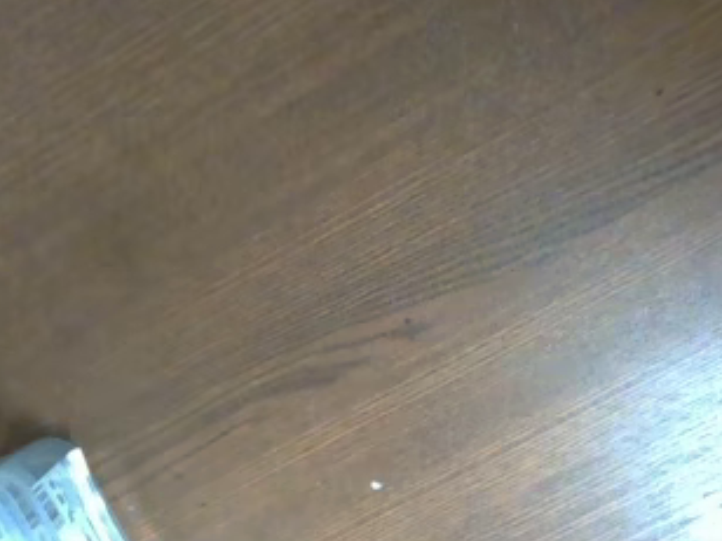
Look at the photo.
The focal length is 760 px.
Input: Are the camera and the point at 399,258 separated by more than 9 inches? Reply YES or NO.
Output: YES.
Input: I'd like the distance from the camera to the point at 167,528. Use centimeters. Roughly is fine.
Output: About 41 centimeters.
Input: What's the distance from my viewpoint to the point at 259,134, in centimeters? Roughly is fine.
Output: Depth: 38 centimeters.
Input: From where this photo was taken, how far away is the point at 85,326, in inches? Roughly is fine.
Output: The depth is 16 inches.
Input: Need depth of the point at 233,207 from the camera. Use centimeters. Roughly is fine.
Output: Roughly 39 centimeters.
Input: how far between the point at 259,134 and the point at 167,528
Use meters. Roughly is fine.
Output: It comes to 0.21 meters.
